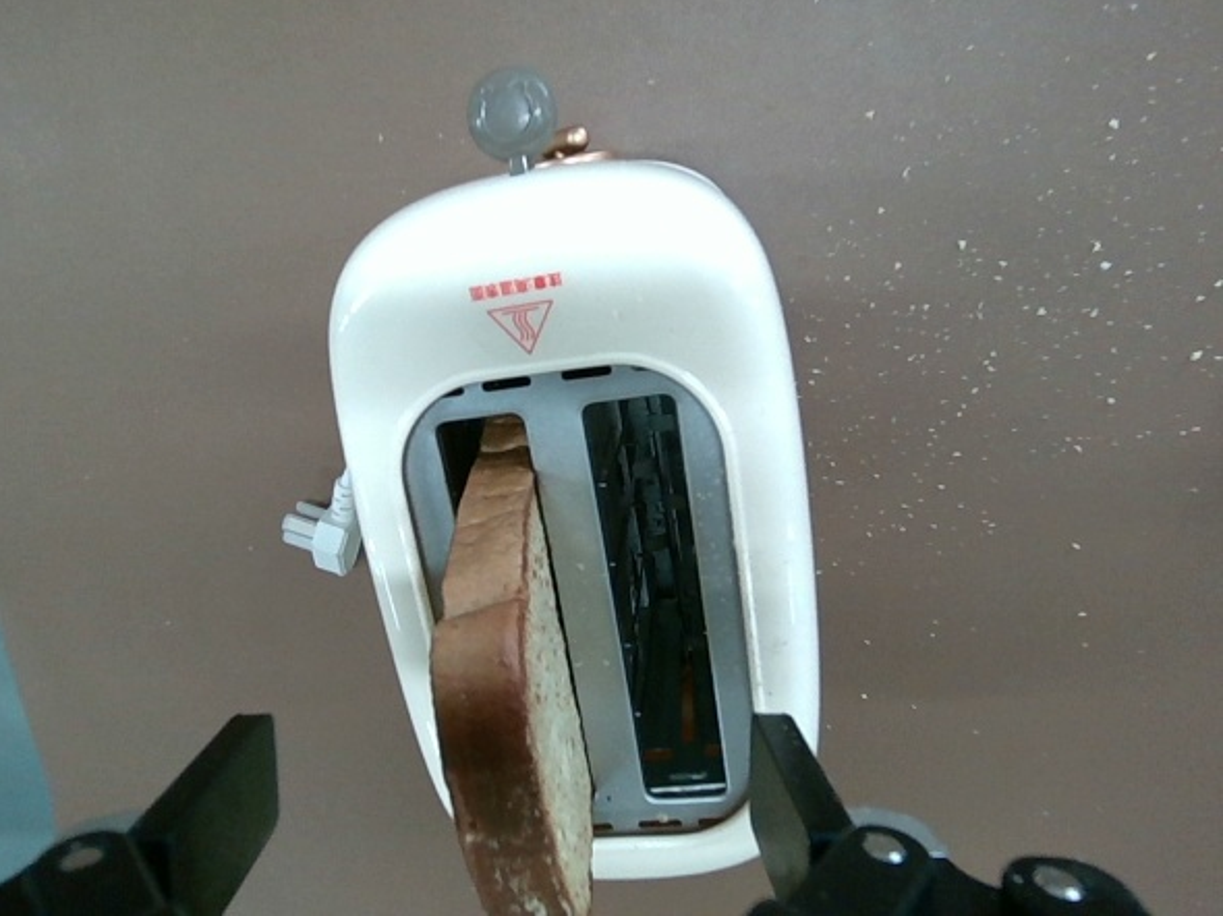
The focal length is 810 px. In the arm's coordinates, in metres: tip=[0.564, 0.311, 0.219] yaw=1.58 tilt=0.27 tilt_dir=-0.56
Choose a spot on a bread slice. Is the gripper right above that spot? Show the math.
Bread slice: at (506, 709)
Spot straight below the gripper: (516, 730)
Error right in the picture ≈ -0.002 m
Error up in the picture ≈ 0.005 m
Picture right, in the arm's axes = (cos(yaw), sin(yaw)) = (cos(1.58), sin(1.58)) = (-0.009, 1.000)
Picture up, in the arm's axes = (-sin(yaw), cos(yaw)) = (-1.000, -0.009)
Move = error right * picture right + error up * picture up = -0.002 * (-0.009, 1.000) + 0.005 * (-1.000, -0.009) = (-0.005, -0.002) m
Goal = tip + move = (0.564, 0.311) + (-0.005, -0.002) = (0.559, 0.309) m
Distance to move = sqrt((-0.005)^2 + (-0.002)^2) = 0.005 m
Lined up (within 0.02 m)? 0.005 < 0.02, so yes
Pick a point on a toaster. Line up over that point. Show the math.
Toaster: at (589, 299)
Spot straight below the gripper: (516, 730)
Error right in the picture ≈ 0.008 m
Error up in the picture ≈ 0.077 m
Picture right, in the arm's axes = (cos(yaw), sin(yaw)) = (cos(1.58), sin(1.58)) = (-0.009, 1.000)
Picture up, in the arm's axes = (-sin(yaw), cos(yaw)) = (-1.000, -0.009)
Move = error right * picture right + error up * picture up = 0.008 * (-0.009, 1.000) + 0.077 * (-1.000, -0.009) = (-0.077, 0.007) m
Goal = tip + move = (0.564, 0.311) + (-0.077, 0.007) = (0.487, 0.318) m
Distance to move = sqrt((-0.077)^2 + 0.007^2) = 0.077 m
Lined up already (within 0.02 m)? 0.077 >= 0.02, so no
